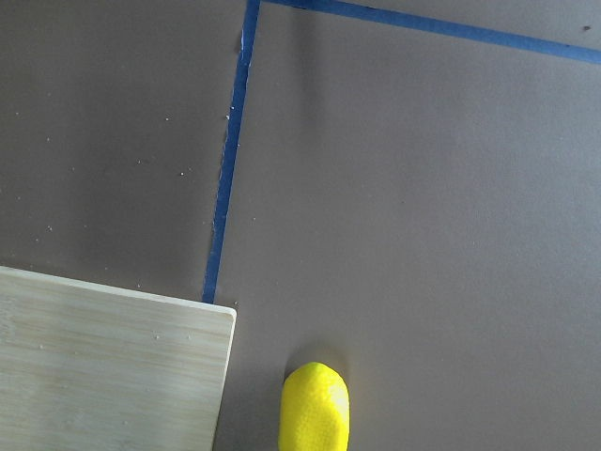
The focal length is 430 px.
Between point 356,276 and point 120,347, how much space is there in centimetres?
19.2

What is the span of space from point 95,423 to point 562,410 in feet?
1.260

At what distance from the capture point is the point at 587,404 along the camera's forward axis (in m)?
0.366

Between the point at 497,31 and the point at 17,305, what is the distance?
42.6 centimetres

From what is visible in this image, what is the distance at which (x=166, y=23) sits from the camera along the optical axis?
33.1 centimetres

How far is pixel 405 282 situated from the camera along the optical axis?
1.157 ft

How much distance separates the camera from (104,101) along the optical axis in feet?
1.096

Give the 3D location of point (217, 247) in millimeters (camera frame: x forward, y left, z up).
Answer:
(345, 67, -19)

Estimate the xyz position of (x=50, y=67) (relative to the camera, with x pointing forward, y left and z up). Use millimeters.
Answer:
(331, 192, 120)

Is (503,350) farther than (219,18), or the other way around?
(503,350)

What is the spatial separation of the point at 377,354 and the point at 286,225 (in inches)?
5.11

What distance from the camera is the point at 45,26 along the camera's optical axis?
12.93 inches

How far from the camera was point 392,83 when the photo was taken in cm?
34.0

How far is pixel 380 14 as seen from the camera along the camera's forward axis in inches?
13.20

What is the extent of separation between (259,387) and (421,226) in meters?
0.185

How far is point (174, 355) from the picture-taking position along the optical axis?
0.340m

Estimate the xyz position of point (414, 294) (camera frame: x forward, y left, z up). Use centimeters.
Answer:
(35.4, -9.2, -5.7)

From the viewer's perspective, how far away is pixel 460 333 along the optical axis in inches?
14.07

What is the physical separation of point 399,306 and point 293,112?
0.178m

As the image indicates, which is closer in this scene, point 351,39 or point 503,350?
point 351,39
